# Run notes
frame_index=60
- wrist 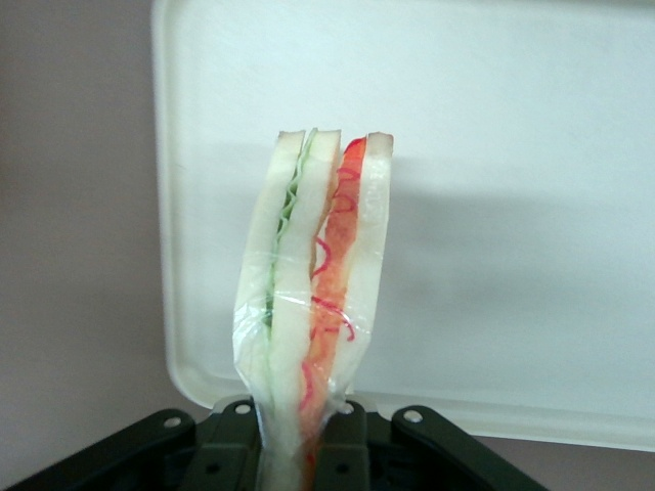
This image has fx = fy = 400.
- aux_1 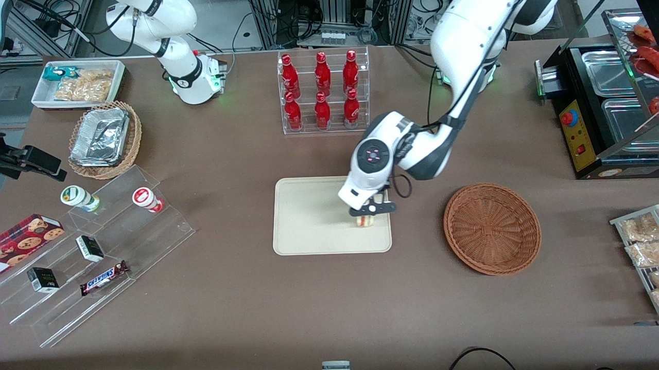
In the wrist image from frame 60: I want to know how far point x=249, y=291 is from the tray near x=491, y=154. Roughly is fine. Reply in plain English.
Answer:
Best guess: 7 inches.
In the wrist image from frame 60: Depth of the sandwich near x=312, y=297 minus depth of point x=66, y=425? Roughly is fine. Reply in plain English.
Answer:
Roughly -7 inches.
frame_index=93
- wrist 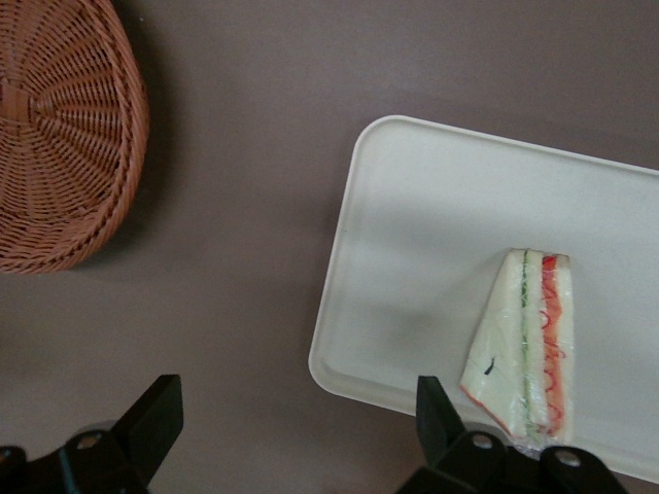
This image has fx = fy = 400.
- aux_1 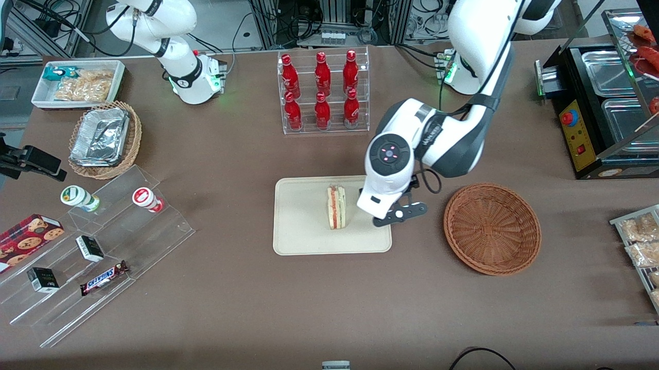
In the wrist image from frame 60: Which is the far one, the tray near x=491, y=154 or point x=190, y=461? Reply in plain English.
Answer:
The tray near x=491, y=154 is more distant.
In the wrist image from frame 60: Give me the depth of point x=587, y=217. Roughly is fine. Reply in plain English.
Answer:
Estimated at 9 inches.
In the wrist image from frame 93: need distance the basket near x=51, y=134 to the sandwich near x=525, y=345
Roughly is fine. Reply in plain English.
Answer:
Around 17 inches.
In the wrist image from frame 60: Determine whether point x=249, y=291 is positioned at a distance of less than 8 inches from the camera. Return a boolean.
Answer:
true
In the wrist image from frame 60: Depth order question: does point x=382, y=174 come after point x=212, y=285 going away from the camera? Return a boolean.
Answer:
false
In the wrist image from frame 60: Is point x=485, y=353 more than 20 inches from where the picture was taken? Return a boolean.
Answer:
false
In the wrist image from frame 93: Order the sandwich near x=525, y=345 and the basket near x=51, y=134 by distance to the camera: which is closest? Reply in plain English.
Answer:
The sandwich is the nearer one.
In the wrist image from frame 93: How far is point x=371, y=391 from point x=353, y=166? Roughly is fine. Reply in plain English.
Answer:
Around 9 inches, point to point.
